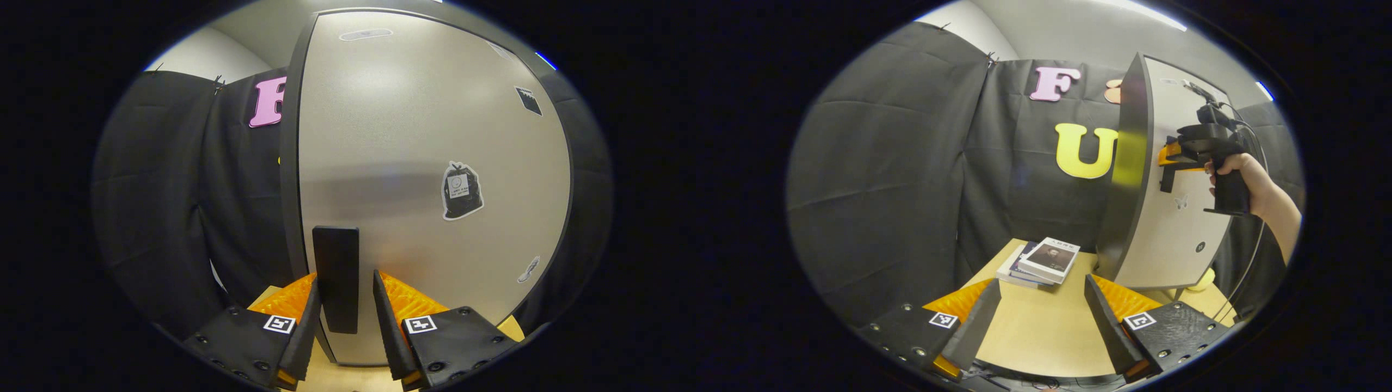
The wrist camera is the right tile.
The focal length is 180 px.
[request] The surface at [1015, 109] vs the surface at [1127, 150], which is nearer the lens?
[reply] surface at [1127, 150]
[request] What is the depth value of the surface at [990, 72], in centimeters? No need to be exact.
[reply] 92
[request] camera distance: the surface at [1075, 286] less than the surface at [1008, 93]? Return a boolean.
[reply] true
[request] I'd like the distance from the camera to the surface at [972, 206]. (Unit: centimeters) No need to be exact.
[reply] 101
[request] Please compute the straight-line distance between the surface at [990, 72] and the surface at [972, 206]. (Unit: centimeters) No need to be exact.
[reply] 113
[request] depth of the surface at [991, 91]
(Unit: centimeters) No need to be exact.
[reply] 93
